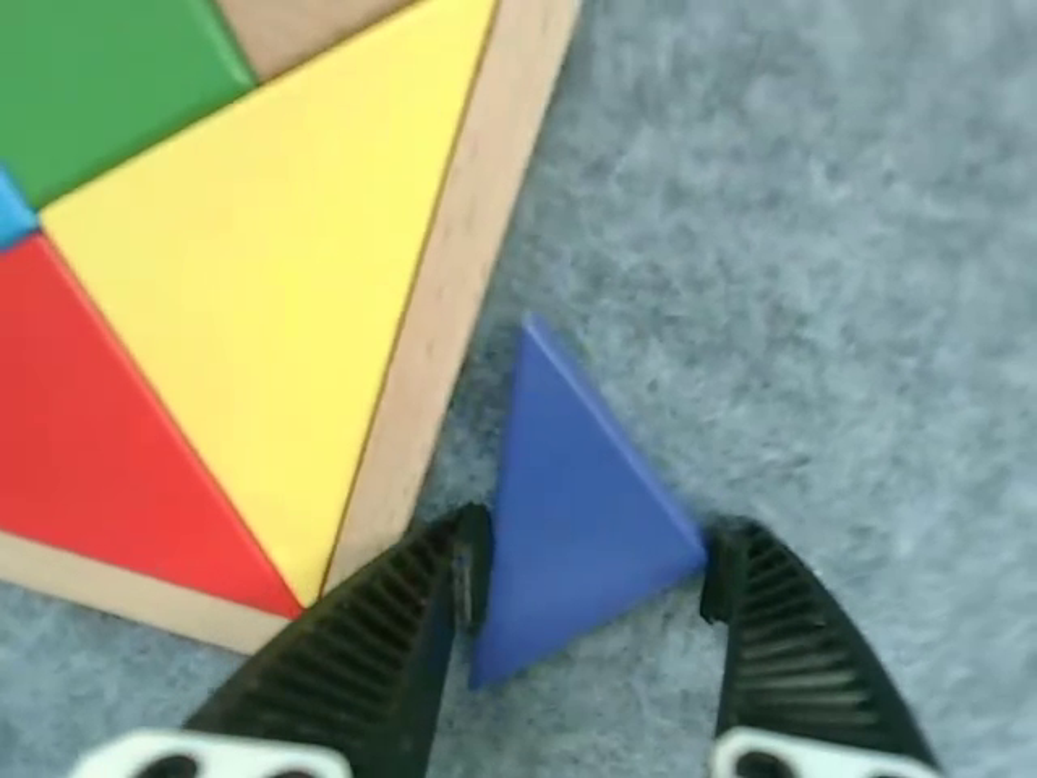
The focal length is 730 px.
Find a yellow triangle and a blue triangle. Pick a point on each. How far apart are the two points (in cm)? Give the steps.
Yellow triangle: pixel (247, 252), depth ≈ 9.8 cm
Blue triangle: pixel (592, 535), depth ≈ 11.3 cm
Difference in the image plane ≈ 6.2 cm
Depth difference = 11.3 - 9.8 = 1.5 cm
Total distance = sqrt(difference in the image plane^2 + depth difference^2) = sqrt(6.2^2 + 1.5^2) = 6.4 cm
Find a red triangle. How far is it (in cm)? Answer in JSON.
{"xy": [102, 478], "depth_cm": 11.0}
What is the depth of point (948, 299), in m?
0.106
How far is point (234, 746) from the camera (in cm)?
7.3
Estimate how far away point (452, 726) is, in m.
0.134
